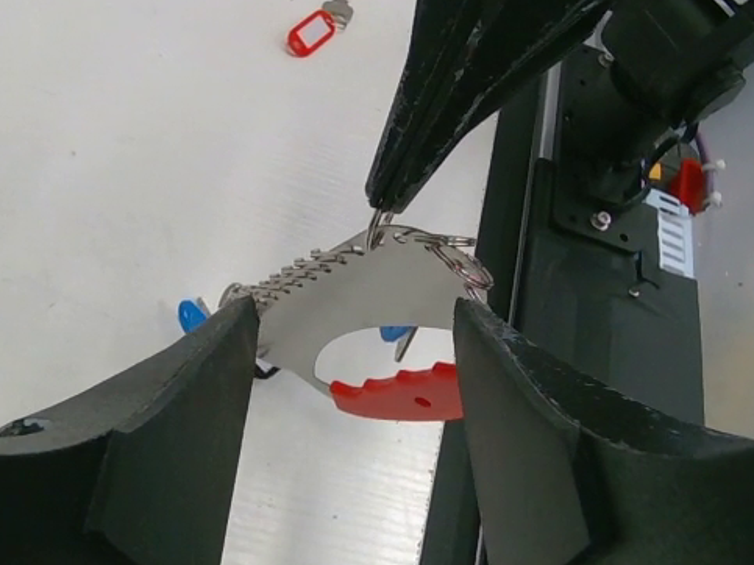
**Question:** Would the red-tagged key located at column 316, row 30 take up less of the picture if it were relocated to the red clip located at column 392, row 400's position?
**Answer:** No.

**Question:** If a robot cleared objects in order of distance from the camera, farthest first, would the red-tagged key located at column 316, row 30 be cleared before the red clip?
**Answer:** Yes.

